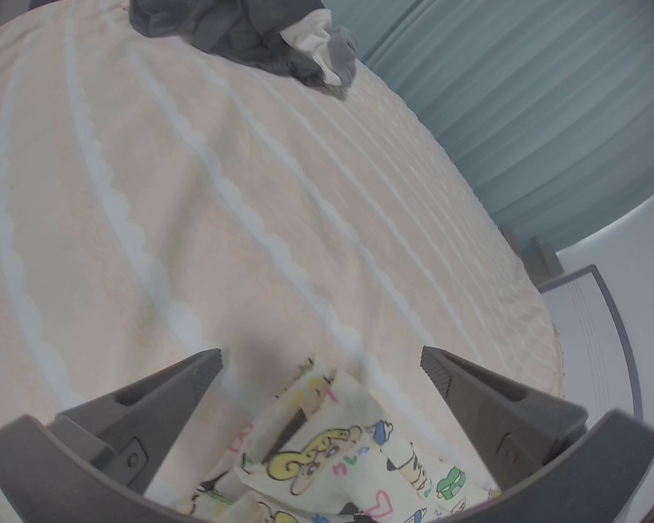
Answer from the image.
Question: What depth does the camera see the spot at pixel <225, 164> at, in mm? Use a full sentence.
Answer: Looking through the camera, the spot at pixel <225, 164> is about 150 mm away.

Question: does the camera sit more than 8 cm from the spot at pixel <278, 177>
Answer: Yep.

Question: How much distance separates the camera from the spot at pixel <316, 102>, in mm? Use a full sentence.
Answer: In camera coordinates, the spot at pixel <316, 102> has a depth of 293 mm.

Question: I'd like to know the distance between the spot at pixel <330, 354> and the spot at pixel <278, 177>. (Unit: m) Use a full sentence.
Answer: Measured point to point, the spot at pixel <330, 354> and the spot at pixel <278, 177> are 0.152 m apart.

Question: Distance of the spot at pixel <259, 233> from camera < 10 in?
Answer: Yep.

